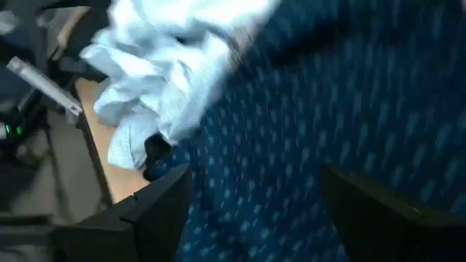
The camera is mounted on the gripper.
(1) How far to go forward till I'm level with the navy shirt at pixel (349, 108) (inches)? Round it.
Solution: 3 in.
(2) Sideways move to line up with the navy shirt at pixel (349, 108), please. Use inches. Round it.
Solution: Right by 3 in.
